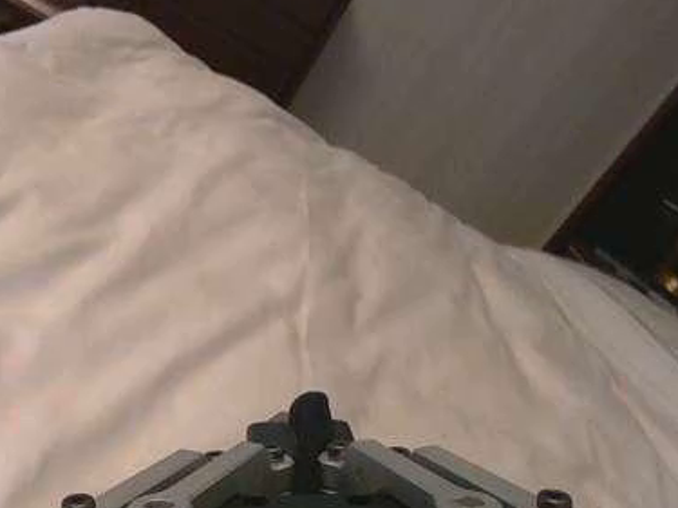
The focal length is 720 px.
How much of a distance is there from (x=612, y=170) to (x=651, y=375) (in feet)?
8.271

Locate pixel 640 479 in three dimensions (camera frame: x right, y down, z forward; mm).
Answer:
(349, 264, 869)

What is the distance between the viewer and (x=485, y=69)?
3.345 m

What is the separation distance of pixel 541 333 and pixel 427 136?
7.952ft

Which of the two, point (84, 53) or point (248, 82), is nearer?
point (84, 53)

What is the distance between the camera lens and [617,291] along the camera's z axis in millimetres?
1522

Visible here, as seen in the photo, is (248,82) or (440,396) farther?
(248,82)

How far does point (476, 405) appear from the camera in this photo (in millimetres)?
790

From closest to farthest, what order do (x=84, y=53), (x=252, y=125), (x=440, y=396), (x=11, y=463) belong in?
1. (x=11, y=463)
2. (x=440, y=396)
3. (x=84, y=53)
4. (x=252, y=125)

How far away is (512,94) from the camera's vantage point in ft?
11.161

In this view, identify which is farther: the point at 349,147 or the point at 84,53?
the point at 349,147

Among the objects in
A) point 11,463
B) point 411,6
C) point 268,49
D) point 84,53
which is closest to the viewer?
point 11,463

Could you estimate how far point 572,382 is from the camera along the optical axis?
99.8cm

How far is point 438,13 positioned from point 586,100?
0.808 m

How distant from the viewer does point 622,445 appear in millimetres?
917

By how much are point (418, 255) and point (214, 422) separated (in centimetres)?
66.0

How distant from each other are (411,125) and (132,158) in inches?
106.94

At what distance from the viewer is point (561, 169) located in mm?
3564

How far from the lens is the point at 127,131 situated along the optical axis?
0.888 m

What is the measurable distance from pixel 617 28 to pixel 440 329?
285.0cm

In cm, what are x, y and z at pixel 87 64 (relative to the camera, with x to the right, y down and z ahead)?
(-36.7, -27.8, 101.5)

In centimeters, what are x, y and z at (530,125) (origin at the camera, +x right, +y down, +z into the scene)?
(88.4, -59.8, 346.9)

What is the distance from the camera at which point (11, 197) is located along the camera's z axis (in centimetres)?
56.9
